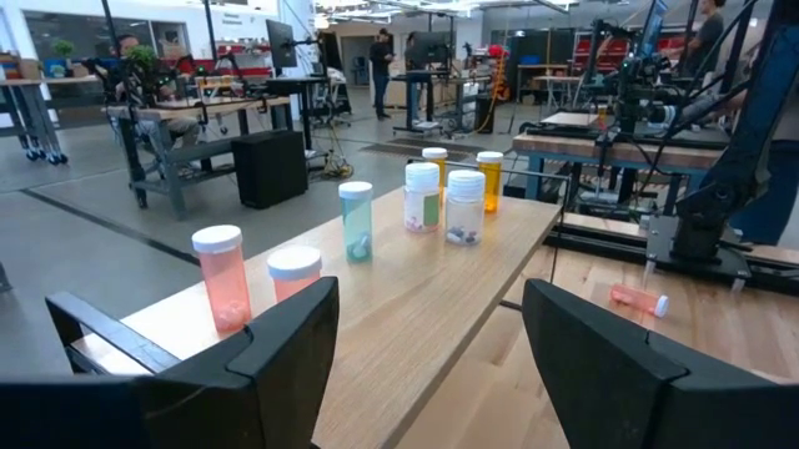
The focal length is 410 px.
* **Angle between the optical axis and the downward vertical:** 68°
